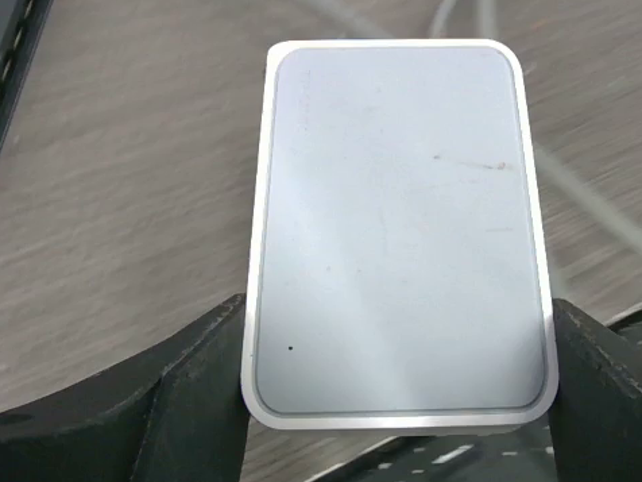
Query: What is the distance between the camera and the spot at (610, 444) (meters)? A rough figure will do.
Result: about 0.09 meters
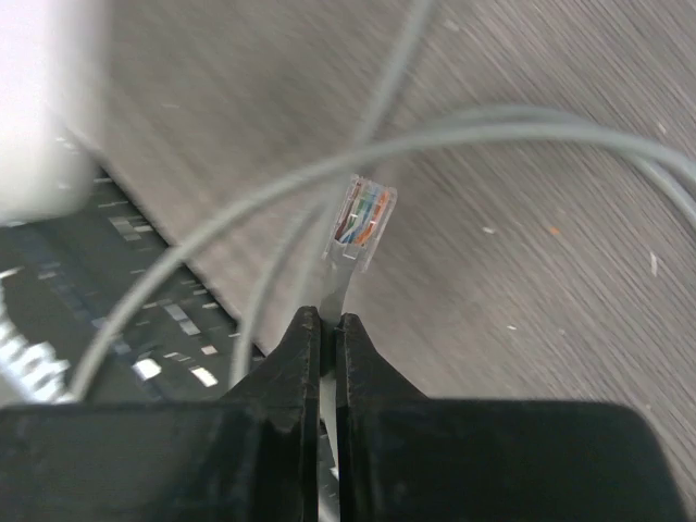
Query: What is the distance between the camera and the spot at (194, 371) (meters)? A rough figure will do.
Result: about 0.26 meters
